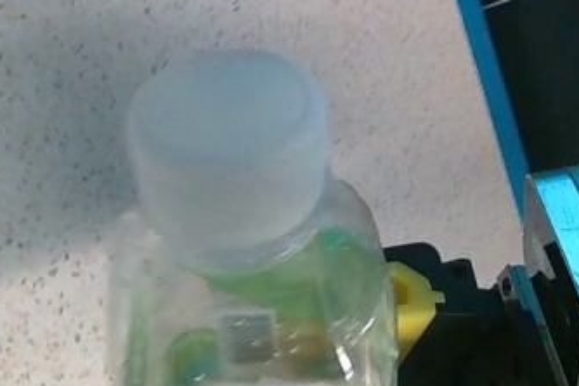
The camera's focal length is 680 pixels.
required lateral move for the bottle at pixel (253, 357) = left
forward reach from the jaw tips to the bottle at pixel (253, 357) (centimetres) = 2.1
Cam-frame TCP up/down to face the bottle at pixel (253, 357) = down
